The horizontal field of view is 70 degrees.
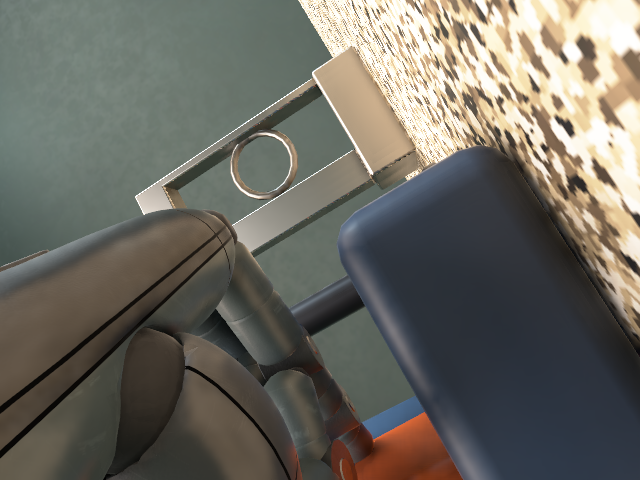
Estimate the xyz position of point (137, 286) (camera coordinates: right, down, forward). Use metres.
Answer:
(-0.036, 0.009, 0.090)

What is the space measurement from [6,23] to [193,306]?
102.58 inches

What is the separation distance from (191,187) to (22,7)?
1185 millimetres

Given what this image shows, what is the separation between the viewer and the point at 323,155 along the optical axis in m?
1.73

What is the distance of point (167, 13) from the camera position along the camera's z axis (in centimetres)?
189.6

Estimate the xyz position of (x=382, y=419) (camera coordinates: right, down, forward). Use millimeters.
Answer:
(30, 85, 219)

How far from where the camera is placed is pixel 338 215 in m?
1.71

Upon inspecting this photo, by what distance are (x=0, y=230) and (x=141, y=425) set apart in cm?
240.6

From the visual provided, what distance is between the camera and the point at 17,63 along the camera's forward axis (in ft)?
6.75

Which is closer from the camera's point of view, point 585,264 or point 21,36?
point 585,264

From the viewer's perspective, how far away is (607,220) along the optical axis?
0.10m

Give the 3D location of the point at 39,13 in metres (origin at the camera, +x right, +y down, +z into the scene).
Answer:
(-1.242, -1.003, 2.040)

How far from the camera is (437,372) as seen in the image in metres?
0.13

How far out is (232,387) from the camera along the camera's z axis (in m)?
0.09

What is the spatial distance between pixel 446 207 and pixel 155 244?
0.254 ft

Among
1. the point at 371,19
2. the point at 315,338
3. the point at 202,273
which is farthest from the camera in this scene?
the point at 315,338

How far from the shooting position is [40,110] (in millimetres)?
2019

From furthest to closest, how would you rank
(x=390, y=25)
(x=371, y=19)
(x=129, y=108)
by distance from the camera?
(x=129, y=108) → (x=371, y=19) → (x=390, y=25)

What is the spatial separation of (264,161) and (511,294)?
67.12 inches

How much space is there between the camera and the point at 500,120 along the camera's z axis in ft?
0.41

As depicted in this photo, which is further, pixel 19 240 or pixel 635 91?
pixel 19 240

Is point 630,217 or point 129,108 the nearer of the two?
point 630,217

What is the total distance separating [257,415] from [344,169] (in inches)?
11.65
